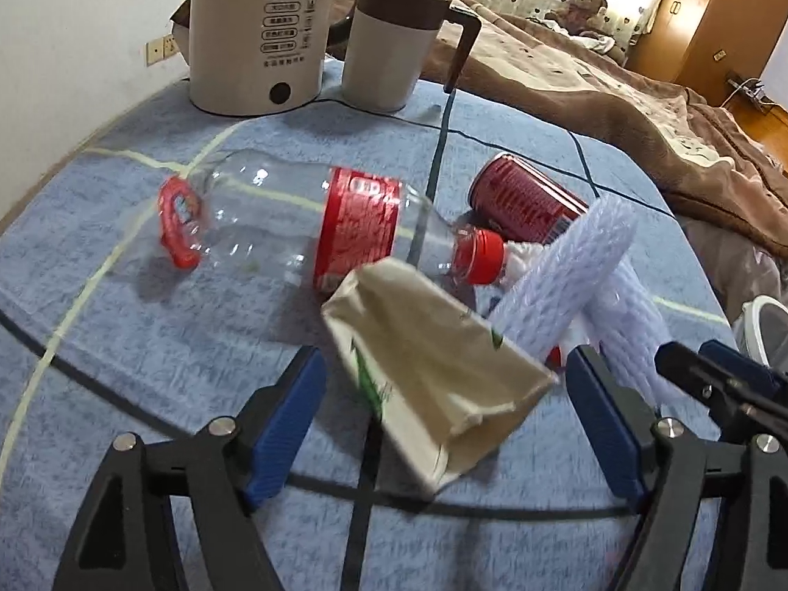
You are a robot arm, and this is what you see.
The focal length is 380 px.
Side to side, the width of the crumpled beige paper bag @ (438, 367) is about 5 centimeters.
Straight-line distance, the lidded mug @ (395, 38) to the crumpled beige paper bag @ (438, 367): 28 centimeters.
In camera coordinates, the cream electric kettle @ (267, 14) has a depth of 23 centimeters.
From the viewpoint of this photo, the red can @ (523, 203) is 23 centimeters away.
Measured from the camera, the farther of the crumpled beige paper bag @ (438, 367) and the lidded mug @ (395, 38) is the lidded mug.
